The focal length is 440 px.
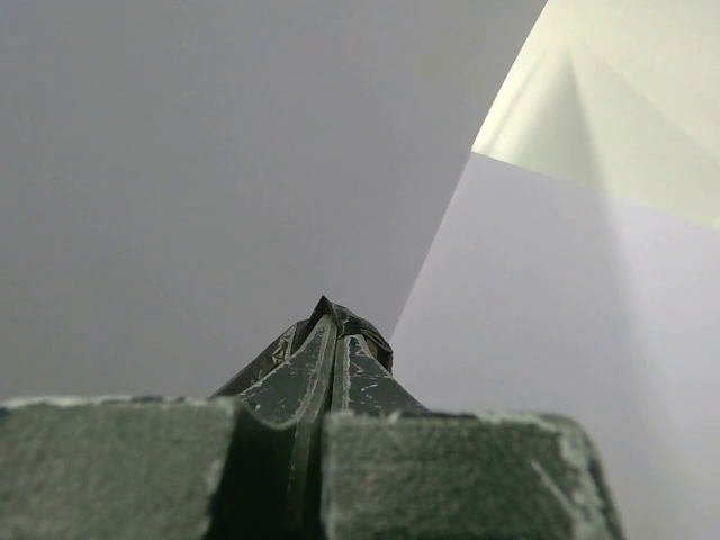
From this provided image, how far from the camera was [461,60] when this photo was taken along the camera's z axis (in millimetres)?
786

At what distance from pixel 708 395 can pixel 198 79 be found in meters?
0.843

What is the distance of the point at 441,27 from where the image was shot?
714 millimetres

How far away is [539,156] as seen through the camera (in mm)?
883

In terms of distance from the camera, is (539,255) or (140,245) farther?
(539,255)

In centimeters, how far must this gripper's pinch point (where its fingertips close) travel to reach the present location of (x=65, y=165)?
41.9

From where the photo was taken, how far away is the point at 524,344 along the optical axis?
0.831m

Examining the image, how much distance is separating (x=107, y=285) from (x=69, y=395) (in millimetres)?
149

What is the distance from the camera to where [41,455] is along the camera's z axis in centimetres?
3.2

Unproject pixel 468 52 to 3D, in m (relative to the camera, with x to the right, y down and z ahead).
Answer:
(0.199, -0.398, 0.789)

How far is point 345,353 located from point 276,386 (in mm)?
25

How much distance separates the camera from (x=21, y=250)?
0.439 meters

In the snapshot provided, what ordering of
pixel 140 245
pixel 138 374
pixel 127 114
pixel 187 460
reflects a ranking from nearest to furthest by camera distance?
pixel 187 460
pixel 127 114
pixel 140 245
pixel 138 374

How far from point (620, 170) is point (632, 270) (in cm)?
19.6

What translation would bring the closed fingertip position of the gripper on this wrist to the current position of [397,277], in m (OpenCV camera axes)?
(0.089, -0.008, 0.787)

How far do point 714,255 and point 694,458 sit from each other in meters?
0.316

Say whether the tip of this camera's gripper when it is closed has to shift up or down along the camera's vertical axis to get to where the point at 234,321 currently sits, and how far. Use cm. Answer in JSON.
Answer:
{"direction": "down", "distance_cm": 5.7}

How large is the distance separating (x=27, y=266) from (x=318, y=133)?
0.390 metres

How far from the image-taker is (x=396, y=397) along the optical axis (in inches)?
3.17

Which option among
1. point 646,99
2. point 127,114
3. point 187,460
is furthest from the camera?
point 646,99

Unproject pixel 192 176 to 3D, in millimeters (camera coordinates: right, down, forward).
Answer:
(-200, -117, 529)

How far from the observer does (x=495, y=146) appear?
93.3 cm

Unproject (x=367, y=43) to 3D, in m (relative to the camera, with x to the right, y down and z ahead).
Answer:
(0.013, -0.326, 0.621)

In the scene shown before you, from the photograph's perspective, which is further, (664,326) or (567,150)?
(567,150)

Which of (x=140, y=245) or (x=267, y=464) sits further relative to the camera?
(x=140, y=245)

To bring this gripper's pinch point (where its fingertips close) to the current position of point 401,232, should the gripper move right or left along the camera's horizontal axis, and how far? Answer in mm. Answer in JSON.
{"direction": "right", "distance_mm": 91}

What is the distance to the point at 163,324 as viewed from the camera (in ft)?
1.945
